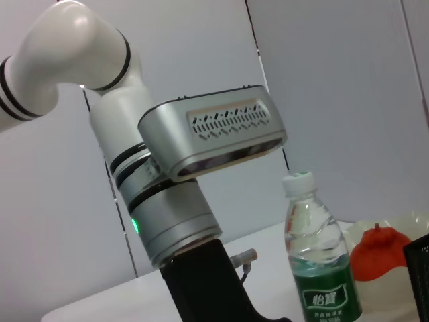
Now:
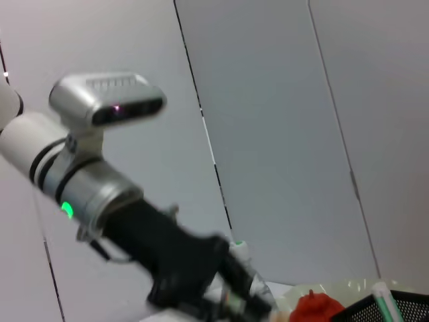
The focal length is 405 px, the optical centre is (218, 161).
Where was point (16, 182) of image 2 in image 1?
[80, 123]
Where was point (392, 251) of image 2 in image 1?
out of view
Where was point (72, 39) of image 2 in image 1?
out of view
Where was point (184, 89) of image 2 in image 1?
[238, 23]
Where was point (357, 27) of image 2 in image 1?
out of view
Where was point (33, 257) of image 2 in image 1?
[100, 194]
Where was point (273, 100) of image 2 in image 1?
[335, 28]
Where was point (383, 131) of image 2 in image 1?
out of view
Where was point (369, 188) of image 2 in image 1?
out of view
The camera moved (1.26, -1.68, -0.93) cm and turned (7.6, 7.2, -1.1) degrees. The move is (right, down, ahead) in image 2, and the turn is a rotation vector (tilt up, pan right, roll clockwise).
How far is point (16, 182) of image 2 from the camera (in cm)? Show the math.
Same point in image 1: (80, 123)
Lens distortion: small
Corrected for the turn = (80, 123) rotated by (-7.6, -7.2, 1.1) degrees = (21, 173)
Shift in y = 173 - 182 = -9 px, too small to triangulate
Estimated depth ≈ 79.6 cm
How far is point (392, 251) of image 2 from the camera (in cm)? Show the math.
Same point in image 1: out of view, so can't triangulate
Estimated depth ≈ 61.8 cm
